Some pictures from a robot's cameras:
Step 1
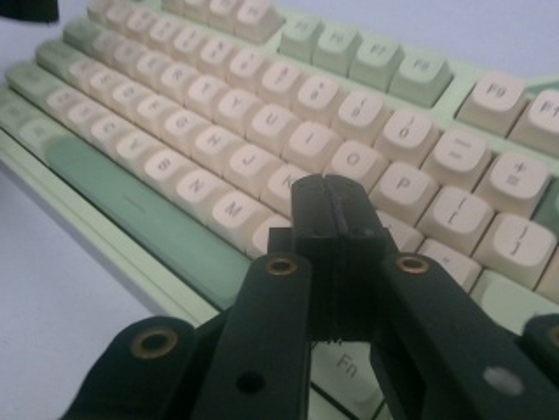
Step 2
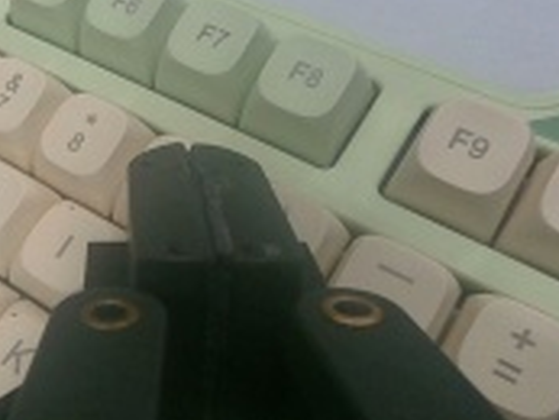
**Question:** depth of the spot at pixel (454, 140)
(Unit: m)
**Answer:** 0.112 meters

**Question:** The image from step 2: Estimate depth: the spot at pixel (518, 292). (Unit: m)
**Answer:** 0.109 meters

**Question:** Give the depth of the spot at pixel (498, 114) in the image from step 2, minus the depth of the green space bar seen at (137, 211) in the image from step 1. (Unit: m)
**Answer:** -0.023 meters

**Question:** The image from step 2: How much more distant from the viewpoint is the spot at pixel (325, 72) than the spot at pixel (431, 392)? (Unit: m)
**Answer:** 0.054 meters

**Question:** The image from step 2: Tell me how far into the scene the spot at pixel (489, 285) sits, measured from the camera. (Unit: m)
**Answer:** 0.110 meters

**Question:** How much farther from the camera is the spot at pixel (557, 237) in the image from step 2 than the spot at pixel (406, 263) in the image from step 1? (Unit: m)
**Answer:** 0.032 meters

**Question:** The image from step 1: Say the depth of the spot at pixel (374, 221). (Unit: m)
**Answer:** 0.083 meters

